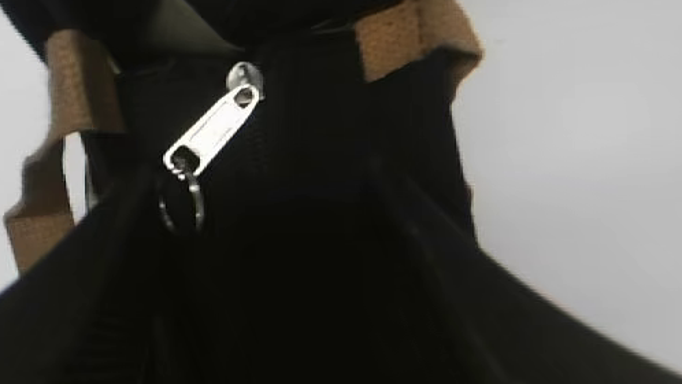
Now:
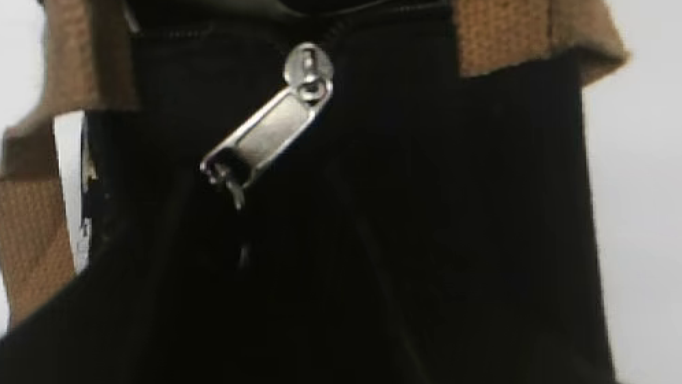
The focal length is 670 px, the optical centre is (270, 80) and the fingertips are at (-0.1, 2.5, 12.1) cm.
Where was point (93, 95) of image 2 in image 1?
[87, 119]
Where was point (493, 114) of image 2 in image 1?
[389, 103]
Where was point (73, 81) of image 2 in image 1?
[71, 110]
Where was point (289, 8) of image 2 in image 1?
[233, 45]
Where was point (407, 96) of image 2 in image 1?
[325, 95]
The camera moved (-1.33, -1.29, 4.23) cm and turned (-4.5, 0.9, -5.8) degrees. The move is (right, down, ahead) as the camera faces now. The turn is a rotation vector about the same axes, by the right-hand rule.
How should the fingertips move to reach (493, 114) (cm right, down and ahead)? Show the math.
In image 1: (389, 103)
Lens distortion: small
Without the rotation = (389, 103) rotated by (4.5, -0.9, 5.8) degrees = (378, 62)
Parallax in x = 378 - 493 = -115 px
Pixels from centre = 378 - 270 = 108 px
Depth = (focal length × move right - pixels from centre × move ahead) / parallax = (670 × (-1.33) - 108 × 4.23) / (-115) = (-891.1 - 456.84) / (-115) = -1347.94 / (-115) = 11.7 cm
Right of the camera = (x - centre x) × depth / focal length = (493 - 270) × 11.7 / 670 = 3.9 cm
Down from the camera = (y - centre y) × depth / focal length = (114 - 80) × 11.7 / 670 = 0.6 cm
Offset = (right, down, depth) - fingertips = (3.9, 0.6, 11.7) - (-0.1, 2.5, 12.1) = (4.0, -1.9, -0.4) cm
Between the fingers? no
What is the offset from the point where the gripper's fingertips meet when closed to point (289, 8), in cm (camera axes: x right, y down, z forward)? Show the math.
In image 1: (233, 45)
Lens distortion: small
Without the rotation = (233, 45) rotated by (4.5, -0.9, 5.8) degrees = (229, -12)
Parallax in x = 229 - 289 = -60 px
Pixels from centre = 229 - 270 = -41 px
Depth = (focal length × move right - pixels from centre × move ahead) / parallax = (670 × (-1.33) - (-41) × 4.23) / (-60) = (-891.1 - (-173.43)) / (-60) = -717.67 / (-60) = 12.0 cm
Right of the camera = (x - centre x) × depth / focal length = (289 - 270) × 12.0 / 670 = 0.3 cm
Down from the camera = (y - centre y) × depth / focal length = (8 - 80) × 12.0 / 670 = -1.3 cm
Offset = (right, down, depth) - fingertips = (0.3, -1.3, 12.0) - (-0.1, 2.5, 12.1) = (0.4, -3.8, -0.1) cm
Between the fingers? no
